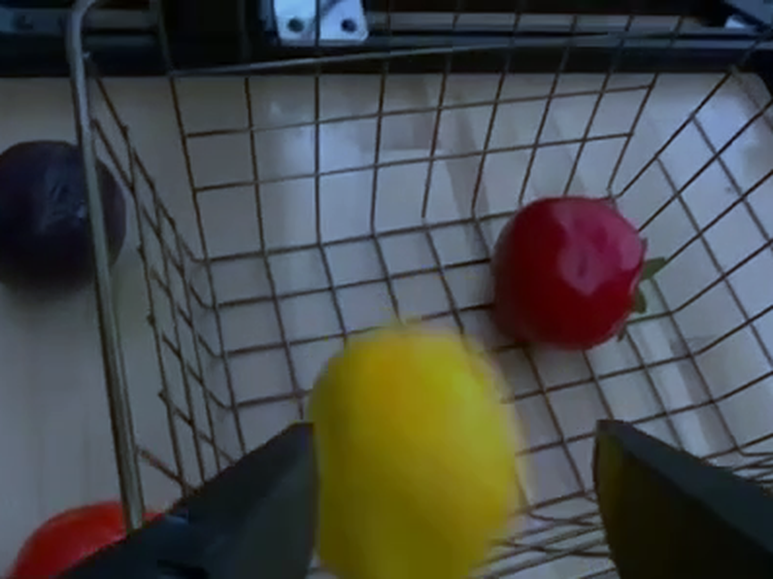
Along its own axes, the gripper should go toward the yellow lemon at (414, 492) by 0.6 centimetres left and 1.3 centimetres down.
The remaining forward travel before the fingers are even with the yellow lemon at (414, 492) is 0.9 centimetres.
